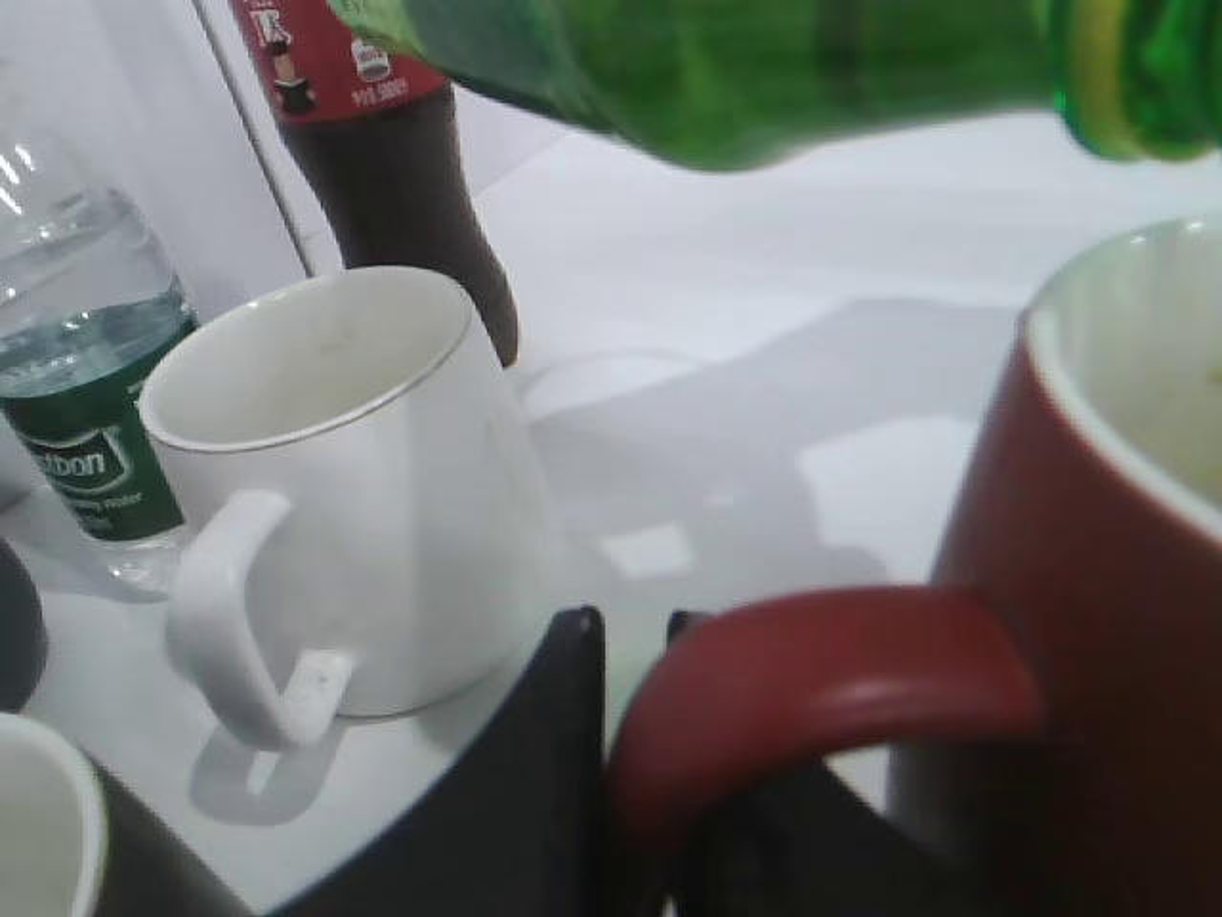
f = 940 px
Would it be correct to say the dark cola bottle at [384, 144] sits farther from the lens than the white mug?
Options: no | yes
yes
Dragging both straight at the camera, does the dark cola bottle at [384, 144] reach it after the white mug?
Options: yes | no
yes
